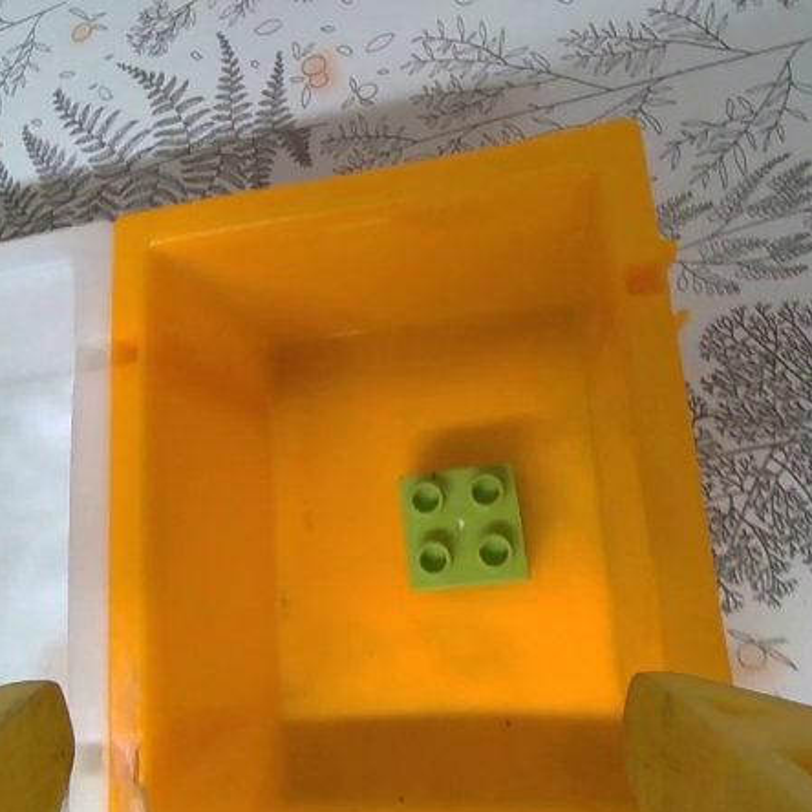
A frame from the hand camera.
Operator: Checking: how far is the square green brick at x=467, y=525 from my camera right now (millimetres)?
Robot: The depth is 192 mm.
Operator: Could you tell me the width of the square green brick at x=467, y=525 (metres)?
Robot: Around 0.031 m across.
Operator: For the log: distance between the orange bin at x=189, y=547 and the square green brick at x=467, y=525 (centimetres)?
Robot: Around 7.3 cm, point to point.
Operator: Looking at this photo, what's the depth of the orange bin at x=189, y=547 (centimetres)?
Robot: I'd estimate 17.0 cm.
